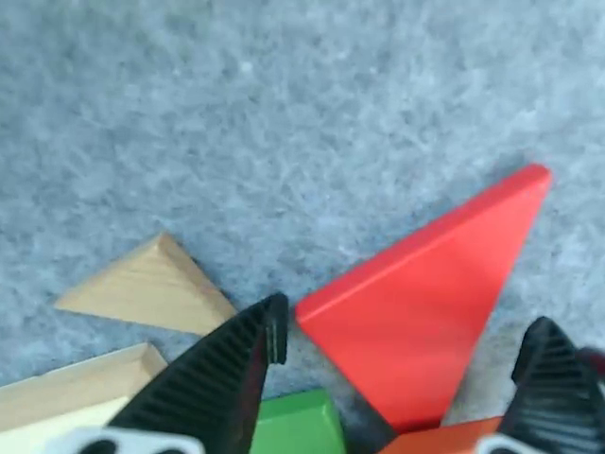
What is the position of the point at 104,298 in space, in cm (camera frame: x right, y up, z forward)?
(-5.0, -1.7, 10.2)

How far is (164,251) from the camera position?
98 mm

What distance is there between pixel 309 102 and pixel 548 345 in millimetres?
75

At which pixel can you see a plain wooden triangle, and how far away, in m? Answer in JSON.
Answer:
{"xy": [152, 288], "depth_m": 0.101}

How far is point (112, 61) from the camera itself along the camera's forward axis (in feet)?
0.288

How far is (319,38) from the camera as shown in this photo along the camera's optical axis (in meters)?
0.086

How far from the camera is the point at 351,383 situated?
0.418 feet

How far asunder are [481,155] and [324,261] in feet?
0.147

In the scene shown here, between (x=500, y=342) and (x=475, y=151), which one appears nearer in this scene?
(x=475, y=151)

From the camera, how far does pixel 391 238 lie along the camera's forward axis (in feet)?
0.347

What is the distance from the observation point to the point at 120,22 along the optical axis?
0.277ft

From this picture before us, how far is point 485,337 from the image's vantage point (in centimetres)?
11.9

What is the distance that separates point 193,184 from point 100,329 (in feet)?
0.173

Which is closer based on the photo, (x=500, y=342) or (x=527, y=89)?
(x=527, y=89)

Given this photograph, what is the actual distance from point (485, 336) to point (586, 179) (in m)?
0.048

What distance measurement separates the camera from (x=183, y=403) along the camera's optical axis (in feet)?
0.269

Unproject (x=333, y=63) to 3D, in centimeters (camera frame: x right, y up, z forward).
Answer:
(0.4, 3.4, 8.8)

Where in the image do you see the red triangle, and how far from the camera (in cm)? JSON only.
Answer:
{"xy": [425, 313], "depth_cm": 10.6}
